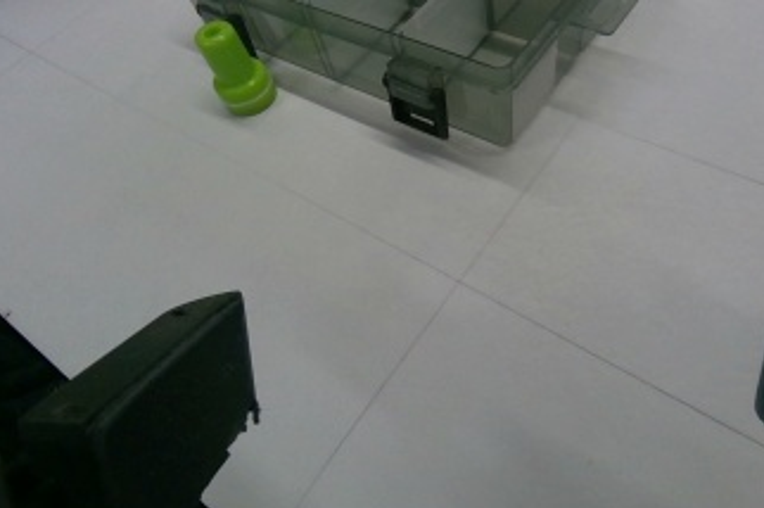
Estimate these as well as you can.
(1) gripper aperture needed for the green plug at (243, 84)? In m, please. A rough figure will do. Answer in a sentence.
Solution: The physical width of the green plug at (243, 84) comes out to 0.02 m.
